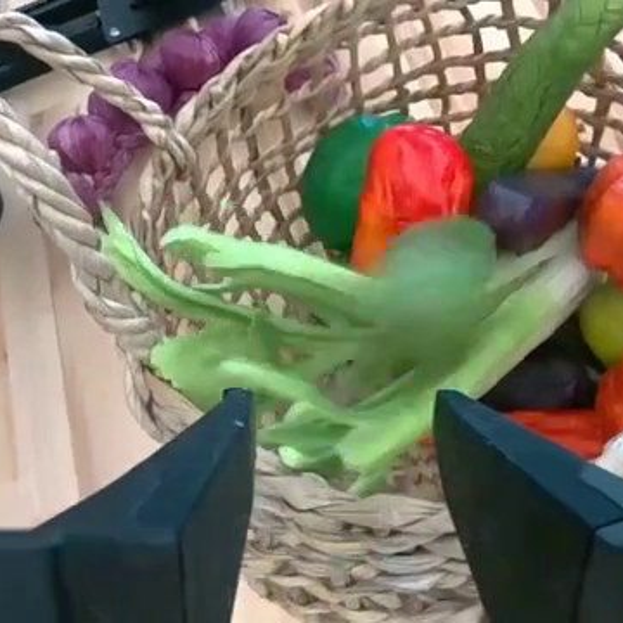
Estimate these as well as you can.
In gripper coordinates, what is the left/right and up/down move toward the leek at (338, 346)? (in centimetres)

right 0.4 cm, down 2.3 cm

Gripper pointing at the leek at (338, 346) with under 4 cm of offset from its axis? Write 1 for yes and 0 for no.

1

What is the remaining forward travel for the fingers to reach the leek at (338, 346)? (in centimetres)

8.1 cm

